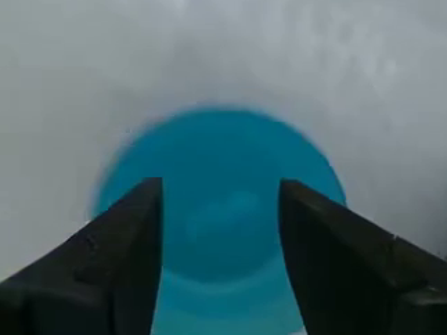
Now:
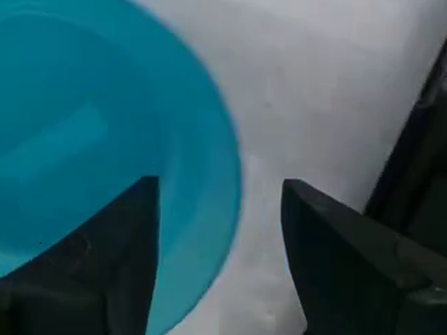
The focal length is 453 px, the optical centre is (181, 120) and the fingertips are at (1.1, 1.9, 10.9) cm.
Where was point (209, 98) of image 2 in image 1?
[331, 183]
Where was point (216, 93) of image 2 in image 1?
[336, 179]
